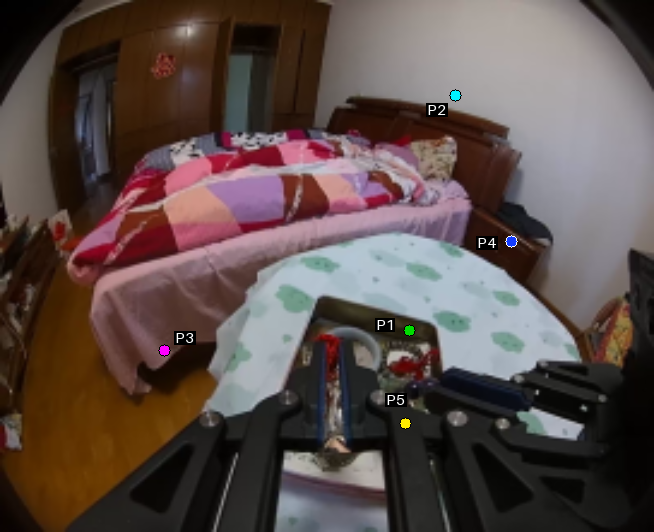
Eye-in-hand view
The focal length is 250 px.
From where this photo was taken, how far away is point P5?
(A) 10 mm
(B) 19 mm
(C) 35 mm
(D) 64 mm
(D) 64 mm
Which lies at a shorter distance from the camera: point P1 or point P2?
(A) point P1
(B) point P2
(A) point P1
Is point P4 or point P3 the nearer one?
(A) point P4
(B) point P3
(B) point P3
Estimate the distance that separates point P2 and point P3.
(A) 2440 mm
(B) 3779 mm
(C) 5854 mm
(A) 2440 mm
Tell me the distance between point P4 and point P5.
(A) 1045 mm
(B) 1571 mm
(B) 1571 mm
